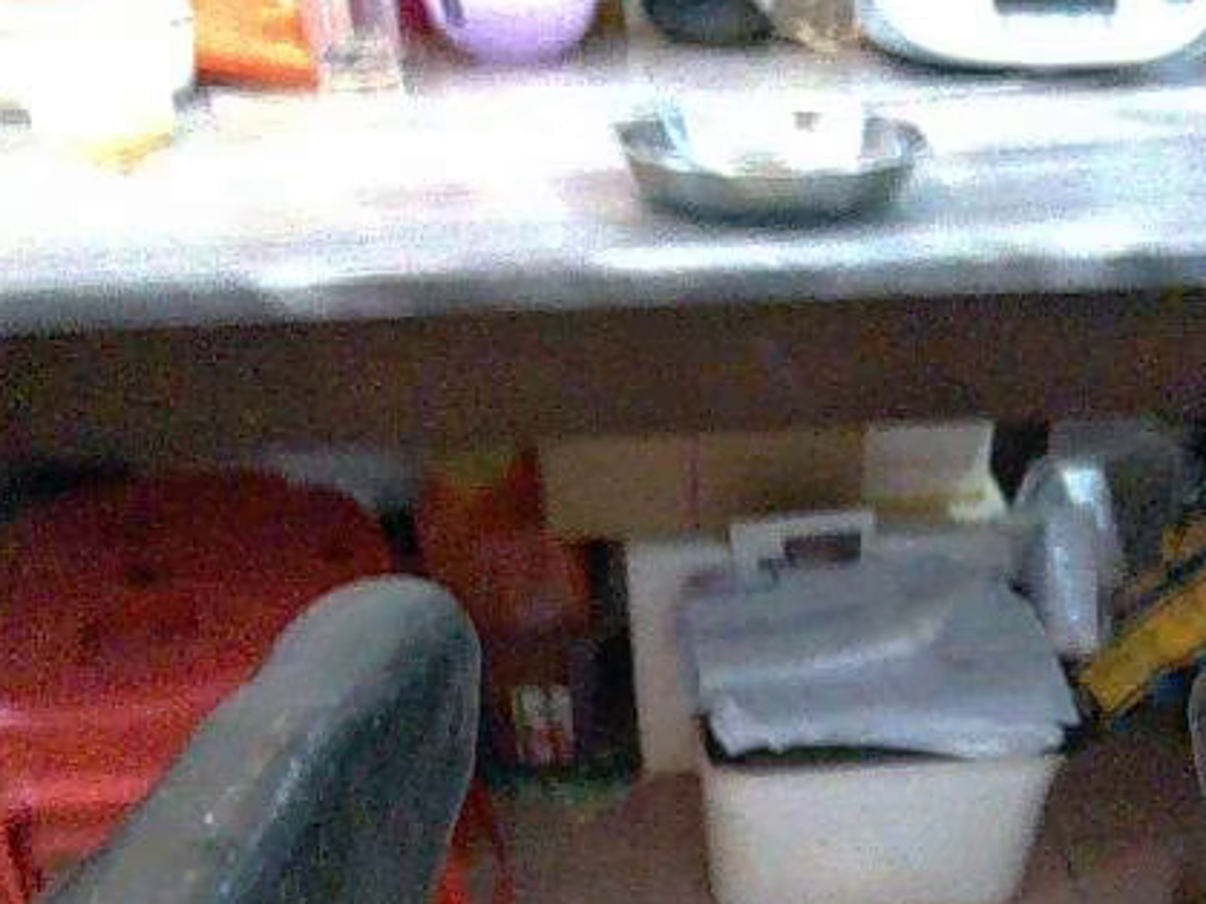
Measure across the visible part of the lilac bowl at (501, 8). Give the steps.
True span ≈ 12.3 cm
Opposite edges: (427, 8), (594, 8)
Apparent span = 594 − 427 = 167 px
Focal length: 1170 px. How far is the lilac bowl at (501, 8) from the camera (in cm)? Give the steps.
Depth = focal length × true span ÷ apparent span = 1170 × 12.3 ÷ 167 = 86.2 cm
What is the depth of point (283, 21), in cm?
83.7
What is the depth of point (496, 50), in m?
0.871
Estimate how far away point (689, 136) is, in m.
0.588
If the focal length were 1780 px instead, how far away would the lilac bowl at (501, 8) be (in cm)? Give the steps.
Depth = focal length × true span ÷ apparent span = 1780 × 12.3 ÷ 167 = 131.1 cm
